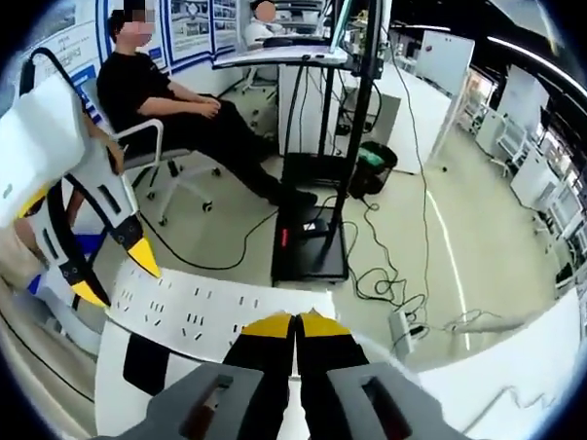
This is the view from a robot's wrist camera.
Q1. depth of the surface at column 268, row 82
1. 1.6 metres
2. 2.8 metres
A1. 1.

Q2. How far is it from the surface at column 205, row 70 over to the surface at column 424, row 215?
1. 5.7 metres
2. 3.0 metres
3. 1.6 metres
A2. 2.

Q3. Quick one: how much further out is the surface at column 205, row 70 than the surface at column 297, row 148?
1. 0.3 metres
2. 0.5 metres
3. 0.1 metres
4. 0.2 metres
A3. 2.

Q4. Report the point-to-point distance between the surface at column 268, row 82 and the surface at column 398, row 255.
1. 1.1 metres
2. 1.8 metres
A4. 2.

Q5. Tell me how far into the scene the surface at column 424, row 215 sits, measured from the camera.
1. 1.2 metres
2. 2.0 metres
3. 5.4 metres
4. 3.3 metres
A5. 1.

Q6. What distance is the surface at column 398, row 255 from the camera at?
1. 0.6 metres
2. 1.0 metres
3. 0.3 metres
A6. 2.

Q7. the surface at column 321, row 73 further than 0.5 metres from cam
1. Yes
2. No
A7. 1.

